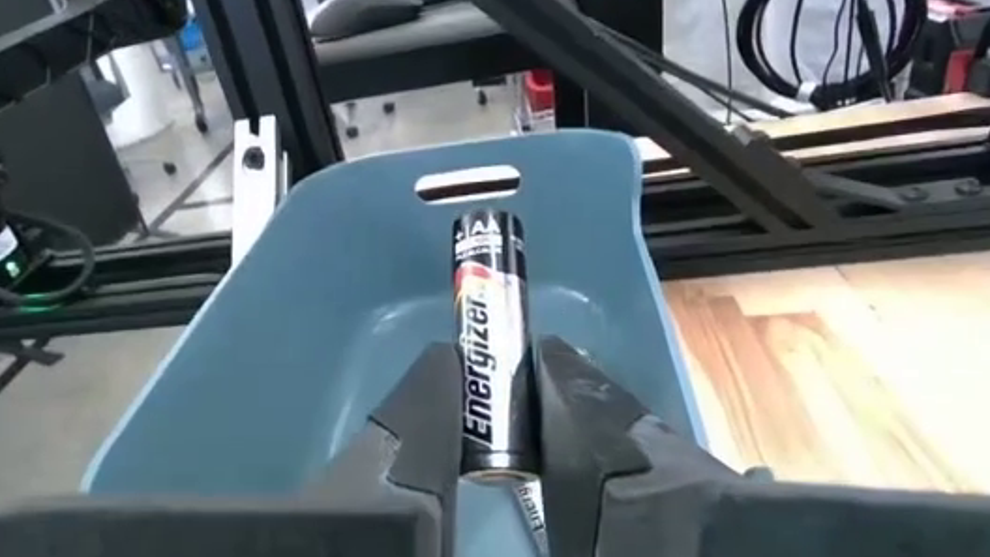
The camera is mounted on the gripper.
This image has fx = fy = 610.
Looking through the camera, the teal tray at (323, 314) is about 26.2cm away.
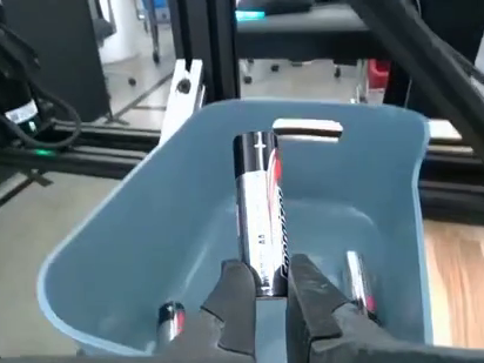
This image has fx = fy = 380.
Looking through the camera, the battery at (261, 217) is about 10.9cm away.
